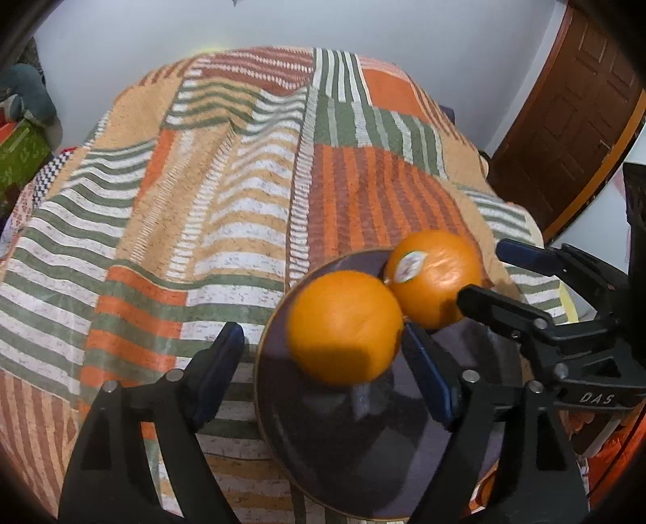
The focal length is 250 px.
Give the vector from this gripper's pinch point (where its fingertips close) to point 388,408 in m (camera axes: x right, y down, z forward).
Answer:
(0.041, 0.058, 0.002)

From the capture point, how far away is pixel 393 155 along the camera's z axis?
0.272m

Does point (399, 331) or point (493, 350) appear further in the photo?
point (493, 350)

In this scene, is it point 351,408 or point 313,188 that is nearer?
point 351,408

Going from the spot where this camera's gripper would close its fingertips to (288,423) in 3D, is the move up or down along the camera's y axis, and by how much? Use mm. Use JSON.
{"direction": "down", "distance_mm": 54}

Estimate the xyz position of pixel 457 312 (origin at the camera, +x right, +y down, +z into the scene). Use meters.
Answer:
(0.083, 0.033, 0.136)

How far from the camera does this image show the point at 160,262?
16.0 centimetres

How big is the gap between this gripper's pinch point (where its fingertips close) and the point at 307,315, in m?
0.014

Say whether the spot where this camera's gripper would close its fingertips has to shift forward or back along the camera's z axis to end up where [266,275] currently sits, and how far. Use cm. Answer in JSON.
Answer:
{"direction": "forward", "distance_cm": 3.3}

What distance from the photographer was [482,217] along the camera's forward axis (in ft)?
0.823

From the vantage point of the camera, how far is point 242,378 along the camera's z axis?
0.128 m

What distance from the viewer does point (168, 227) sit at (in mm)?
175

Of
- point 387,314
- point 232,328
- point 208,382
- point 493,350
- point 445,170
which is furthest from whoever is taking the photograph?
point 445,170

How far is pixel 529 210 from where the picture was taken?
4.551 ft

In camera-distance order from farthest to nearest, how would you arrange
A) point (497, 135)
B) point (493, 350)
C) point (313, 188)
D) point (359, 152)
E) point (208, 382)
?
point (497, 135)
point (359, 152)
point (313, 188)
point (493, 350)
point (208, 382)

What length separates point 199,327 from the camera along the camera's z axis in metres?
0.139

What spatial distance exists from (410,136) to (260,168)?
223mm

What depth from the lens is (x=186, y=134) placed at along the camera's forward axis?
0.753ft

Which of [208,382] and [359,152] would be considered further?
[359,152]

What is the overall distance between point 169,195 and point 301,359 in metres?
0.177

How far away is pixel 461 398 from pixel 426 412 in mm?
91

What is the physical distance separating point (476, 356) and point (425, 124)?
349 mm

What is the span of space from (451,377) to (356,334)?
54mm

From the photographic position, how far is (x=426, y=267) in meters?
0.141

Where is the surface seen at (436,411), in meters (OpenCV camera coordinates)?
(0.038, 0.052, 0.067)

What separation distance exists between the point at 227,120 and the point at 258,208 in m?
0.146

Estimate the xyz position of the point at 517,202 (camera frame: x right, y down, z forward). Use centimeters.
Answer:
(154.1, -45.7, 149.5)
